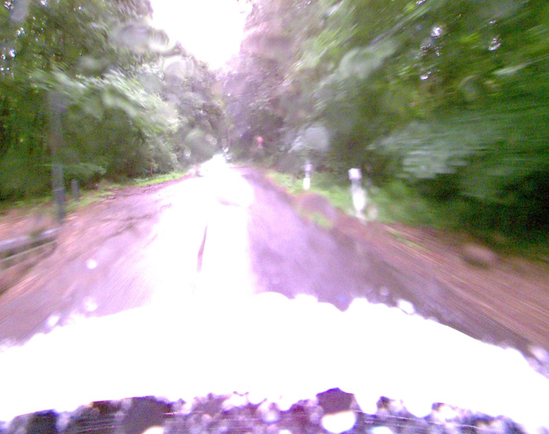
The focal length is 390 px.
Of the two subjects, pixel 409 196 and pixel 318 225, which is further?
pixel 409 196

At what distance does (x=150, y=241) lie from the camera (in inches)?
277

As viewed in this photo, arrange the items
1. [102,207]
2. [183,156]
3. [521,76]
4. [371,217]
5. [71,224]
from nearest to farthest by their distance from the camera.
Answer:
1. [521,76]
2. [371,217]
3. [71,224]
4. [102,207]
5. [183,156]

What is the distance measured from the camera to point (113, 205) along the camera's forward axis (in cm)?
1295

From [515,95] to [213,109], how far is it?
6949cm

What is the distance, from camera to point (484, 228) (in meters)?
7.86

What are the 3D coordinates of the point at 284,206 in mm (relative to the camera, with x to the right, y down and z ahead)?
(243, -346, 11651)

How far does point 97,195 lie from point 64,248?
38.2 feet

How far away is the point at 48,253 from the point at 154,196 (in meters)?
9.68

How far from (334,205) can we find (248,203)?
115 inches

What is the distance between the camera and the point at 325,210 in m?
10.7

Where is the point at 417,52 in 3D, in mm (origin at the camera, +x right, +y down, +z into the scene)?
(3711, -4261, 9976)

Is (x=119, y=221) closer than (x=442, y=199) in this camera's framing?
Yes

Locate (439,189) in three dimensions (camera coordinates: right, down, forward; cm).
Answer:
(517, -95, 1287)

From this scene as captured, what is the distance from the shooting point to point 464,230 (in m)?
7.83

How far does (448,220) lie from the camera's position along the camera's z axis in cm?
818

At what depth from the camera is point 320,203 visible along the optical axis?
11920 mm

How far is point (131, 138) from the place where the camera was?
27.2 meters

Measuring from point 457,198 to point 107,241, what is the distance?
8.93 meters

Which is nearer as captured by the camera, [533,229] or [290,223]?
[533,229]

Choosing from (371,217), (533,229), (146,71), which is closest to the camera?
(533,229)

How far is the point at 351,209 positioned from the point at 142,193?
11.0 m

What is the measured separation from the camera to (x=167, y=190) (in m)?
18.7
